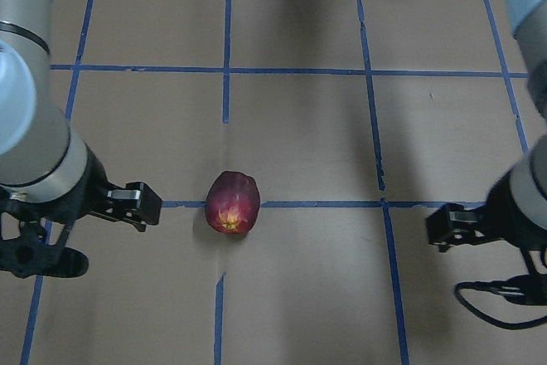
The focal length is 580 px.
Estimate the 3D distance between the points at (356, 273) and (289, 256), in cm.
9.6
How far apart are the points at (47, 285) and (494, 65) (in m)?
0.786
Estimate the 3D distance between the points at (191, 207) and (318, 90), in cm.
28.5
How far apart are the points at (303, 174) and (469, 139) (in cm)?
27.8
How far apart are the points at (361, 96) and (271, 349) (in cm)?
42.2
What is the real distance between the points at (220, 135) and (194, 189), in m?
0.098
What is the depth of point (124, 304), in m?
0.776
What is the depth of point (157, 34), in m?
0.997
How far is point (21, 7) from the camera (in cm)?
42.6
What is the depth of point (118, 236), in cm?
82.4
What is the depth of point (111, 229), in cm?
82.8
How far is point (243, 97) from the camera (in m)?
0.946
